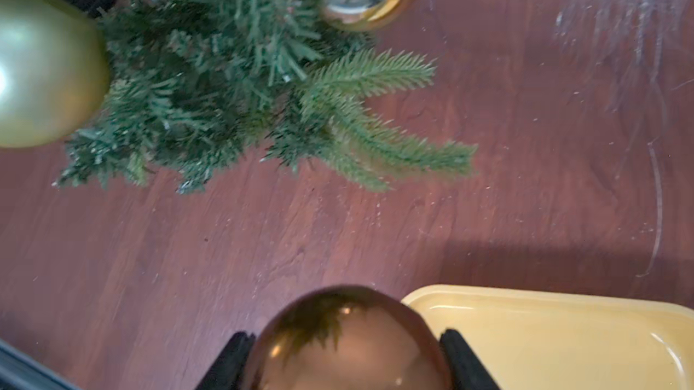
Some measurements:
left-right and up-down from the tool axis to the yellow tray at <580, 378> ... 0.19 meters right / 0.21 meters down
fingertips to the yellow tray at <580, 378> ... 0.31 meters
